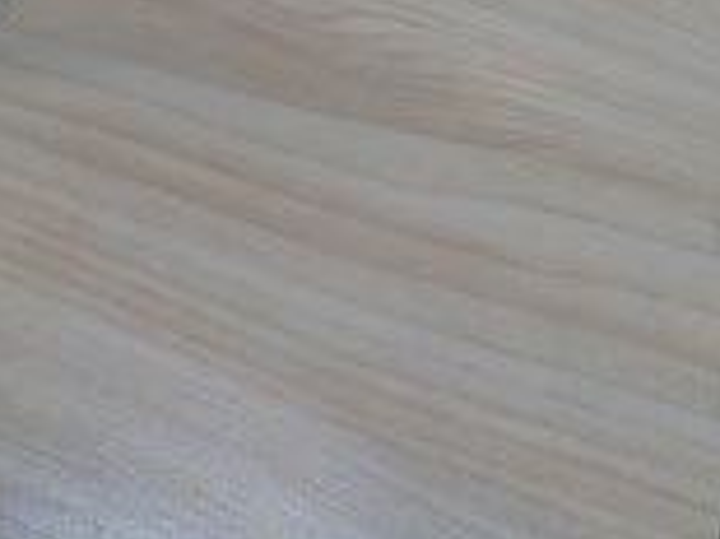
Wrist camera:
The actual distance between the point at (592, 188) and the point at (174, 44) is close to 80 millimeters.
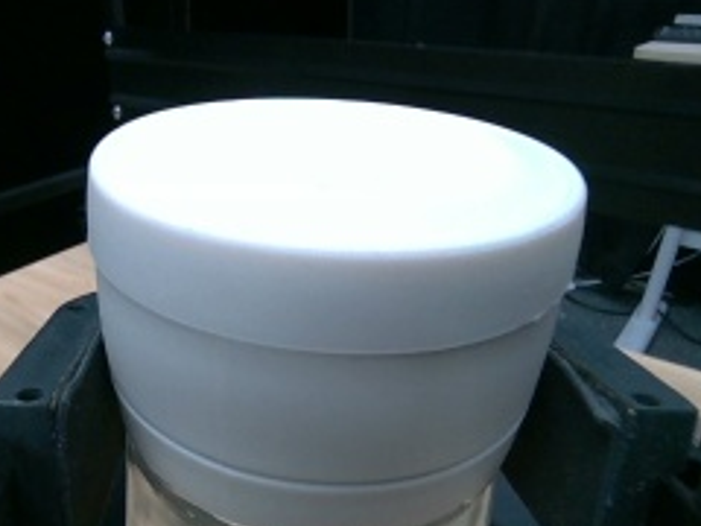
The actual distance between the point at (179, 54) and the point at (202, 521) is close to 321 millimeters.
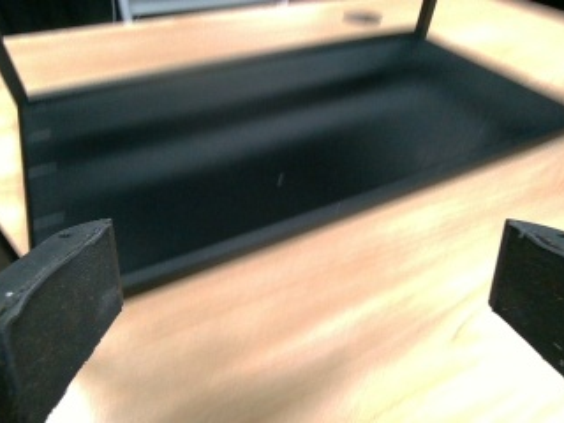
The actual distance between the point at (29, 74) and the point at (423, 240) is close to 330 millimeters.
